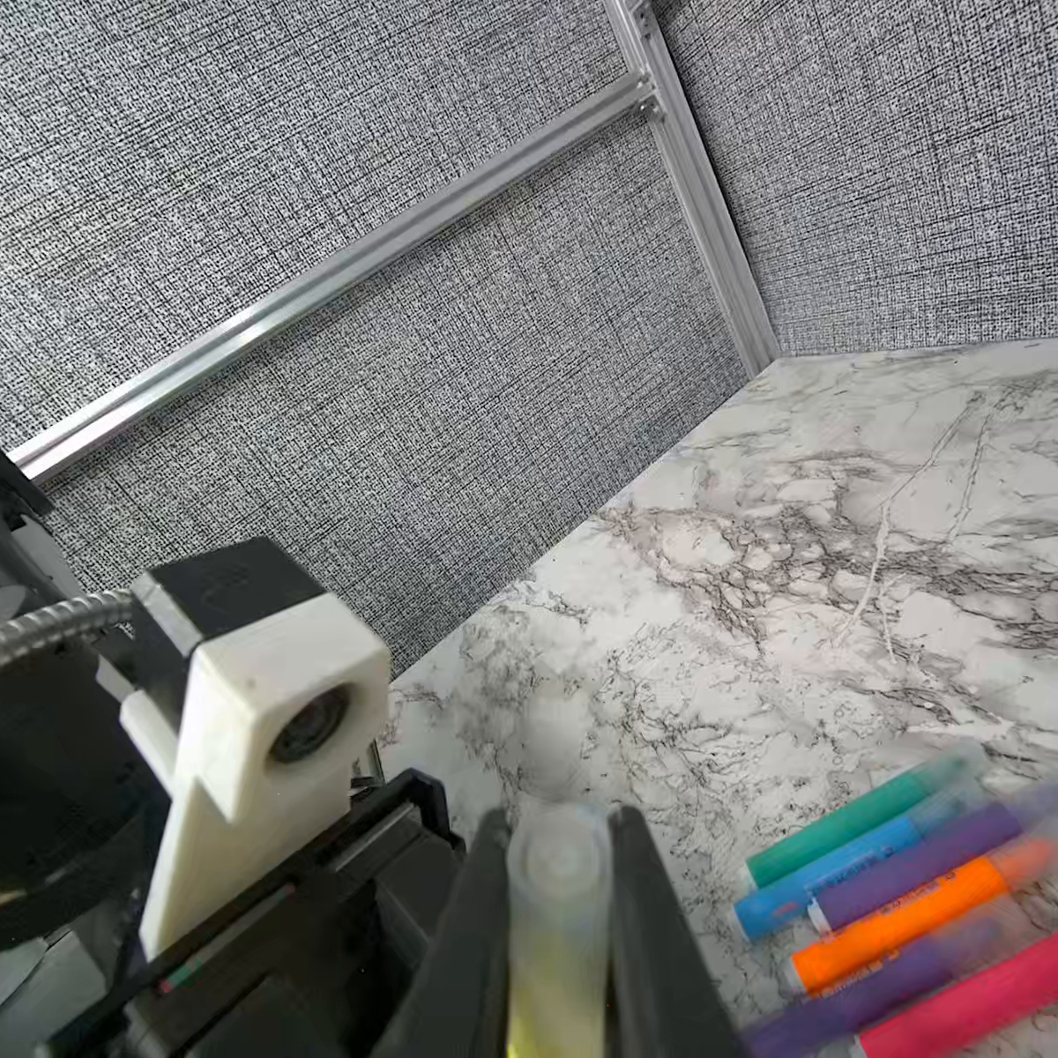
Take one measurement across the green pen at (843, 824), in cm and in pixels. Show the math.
Real size ~ 12.9 cm
Edges: (749, 875), (983, 749)
Size in pixels = sqrt((983 - 749)**2 + (875 - 749)**2) = 266 px
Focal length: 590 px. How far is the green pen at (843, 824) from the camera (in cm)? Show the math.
Depth = focal length * real size / size in pixels = 590 * 12.9 / 266 = 28.6 cm
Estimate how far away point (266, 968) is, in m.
0.127
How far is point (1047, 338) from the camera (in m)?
0.544
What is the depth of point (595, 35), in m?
0.754
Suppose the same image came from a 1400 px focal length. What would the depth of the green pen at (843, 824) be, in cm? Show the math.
Depth = focal length * real size / size in pixels = 1400 * 12.9 / 266 = 67.9 cm
